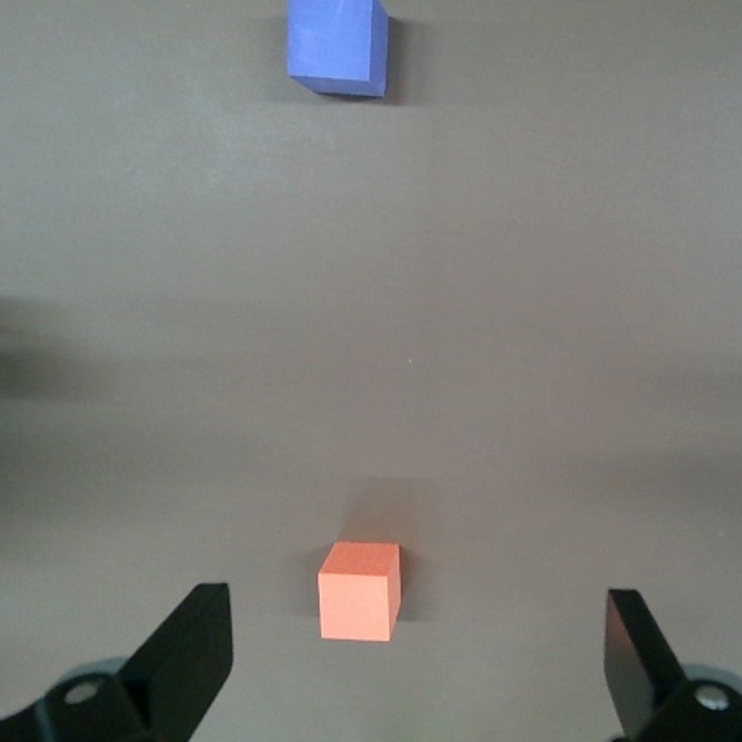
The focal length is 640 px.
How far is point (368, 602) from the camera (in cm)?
54.9
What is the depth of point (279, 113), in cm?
51.9
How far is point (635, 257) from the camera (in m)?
0.531
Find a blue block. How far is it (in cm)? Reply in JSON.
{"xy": [338, 24], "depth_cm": 44.5}
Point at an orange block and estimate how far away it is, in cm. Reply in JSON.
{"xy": [360, 572], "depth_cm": 55.4}
